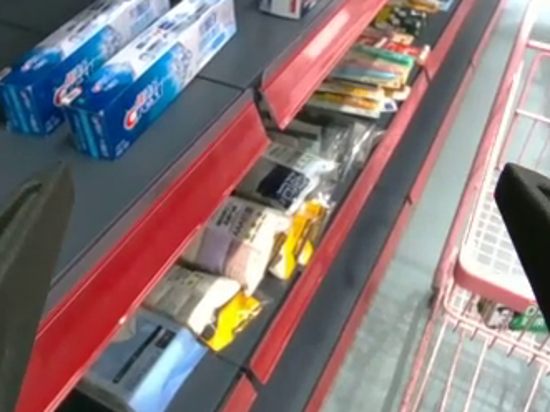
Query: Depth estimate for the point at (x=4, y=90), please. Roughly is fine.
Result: 0.37 meters
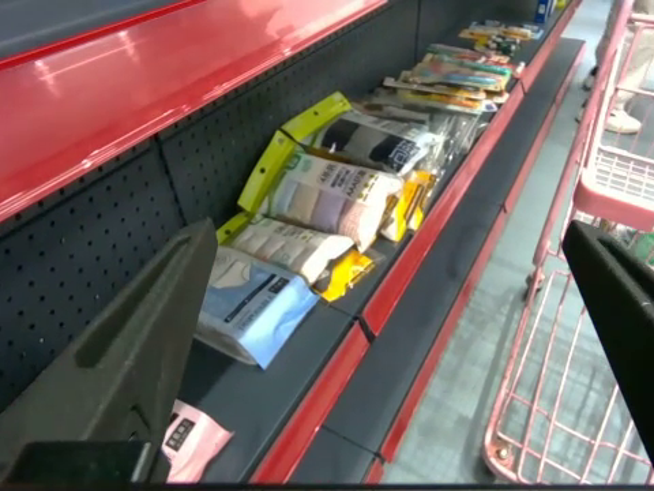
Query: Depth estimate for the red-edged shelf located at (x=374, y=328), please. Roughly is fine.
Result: 0.62 meters
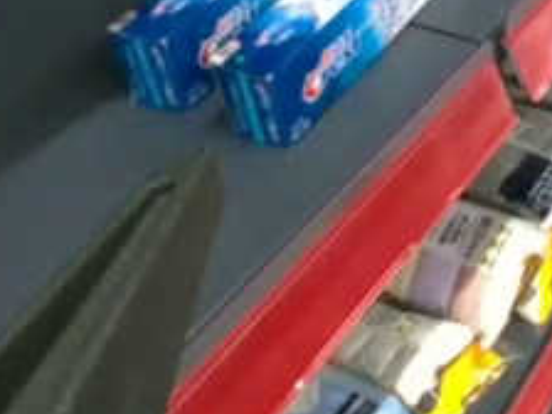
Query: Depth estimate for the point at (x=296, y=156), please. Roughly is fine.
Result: 0.37 meters
